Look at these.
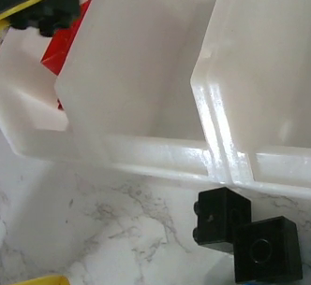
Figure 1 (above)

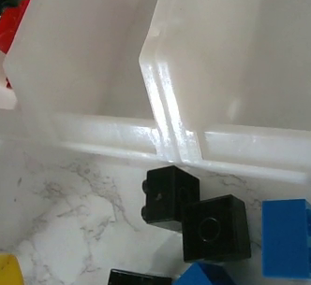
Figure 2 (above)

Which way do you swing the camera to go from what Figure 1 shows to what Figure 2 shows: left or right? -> Right.
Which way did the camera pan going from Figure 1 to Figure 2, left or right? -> Right.
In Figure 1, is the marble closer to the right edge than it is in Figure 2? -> Yes.
